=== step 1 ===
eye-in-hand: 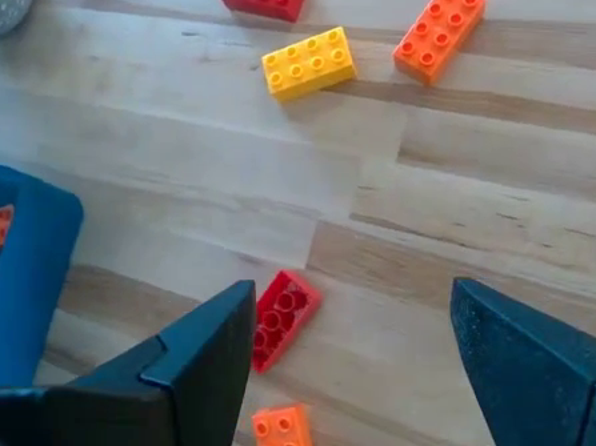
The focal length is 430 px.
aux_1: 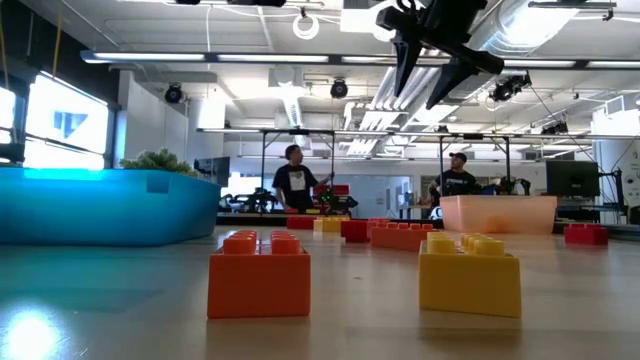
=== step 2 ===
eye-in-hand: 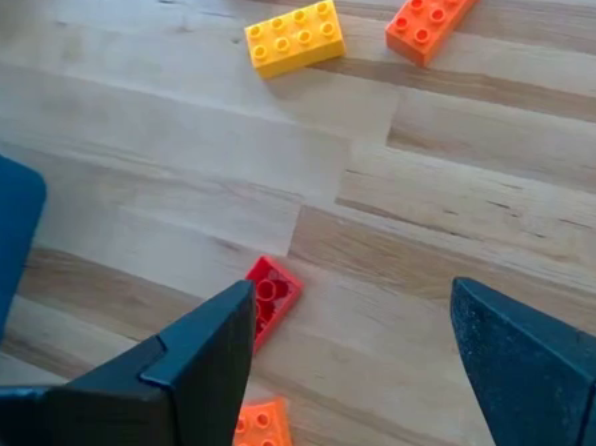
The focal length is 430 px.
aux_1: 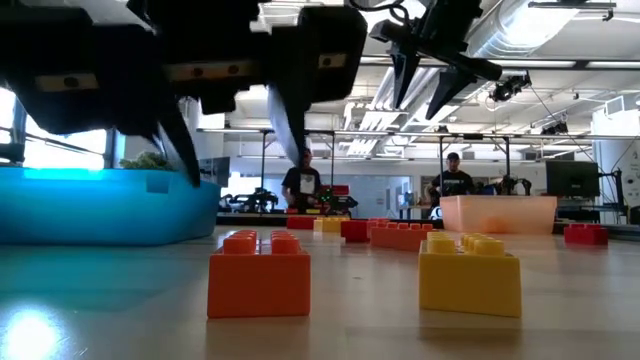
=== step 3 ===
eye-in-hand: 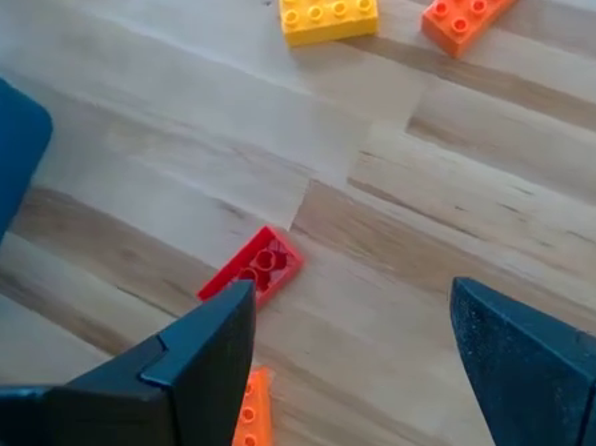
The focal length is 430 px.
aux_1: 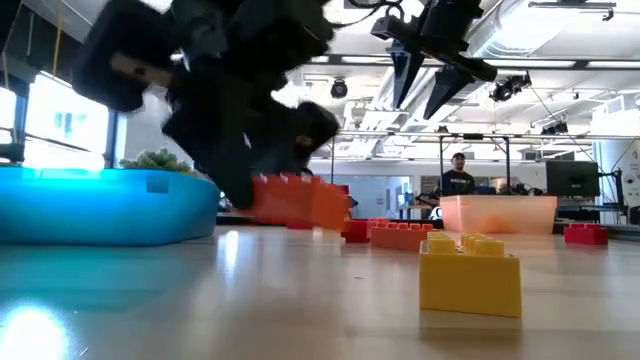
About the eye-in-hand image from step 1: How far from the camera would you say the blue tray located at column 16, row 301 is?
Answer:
33.1 centimeters
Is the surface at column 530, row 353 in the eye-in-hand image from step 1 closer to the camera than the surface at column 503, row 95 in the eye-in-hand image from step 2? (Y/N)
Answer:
Y
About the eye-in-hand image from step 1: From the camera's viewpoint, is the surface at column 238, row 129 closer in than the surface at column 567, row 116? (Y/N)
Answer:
N
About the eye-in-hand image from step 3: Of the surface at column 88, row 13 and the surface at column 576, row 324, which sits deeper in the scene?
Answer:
the surface at column 88, row 13
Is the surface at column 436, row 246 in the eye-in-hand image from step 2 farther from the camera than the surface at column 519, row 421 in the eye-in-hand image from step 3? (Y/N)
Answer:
Y
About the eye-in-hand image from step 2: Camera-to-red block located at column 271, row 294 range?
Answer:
28.1 centimeters
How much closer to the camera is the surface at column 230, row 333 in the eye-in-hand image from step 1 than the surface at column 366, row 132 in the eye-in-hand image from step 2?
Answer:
21.3 centimeters
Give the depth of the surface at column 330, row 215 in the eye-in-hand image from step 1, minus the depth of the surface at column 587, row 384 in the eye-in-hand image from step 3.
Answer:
25.7 centimeters
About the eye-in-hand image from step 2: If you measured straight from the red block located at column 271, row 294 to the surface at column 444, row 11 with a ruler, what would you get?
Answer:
21.3 centimeters
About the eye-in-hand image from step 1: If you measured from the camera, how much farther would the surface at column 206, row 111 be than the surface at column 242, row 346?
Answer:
26.7 centimeters
